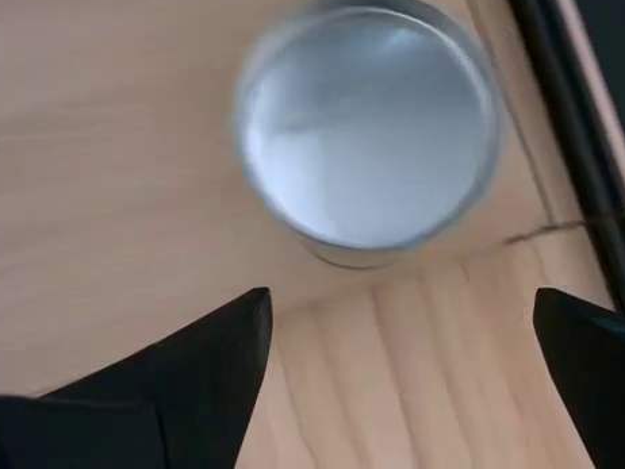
- Judging by the image, how wide do you think the cylindrical silver-topped can at pixel <367, 110> is?
- 0.069m
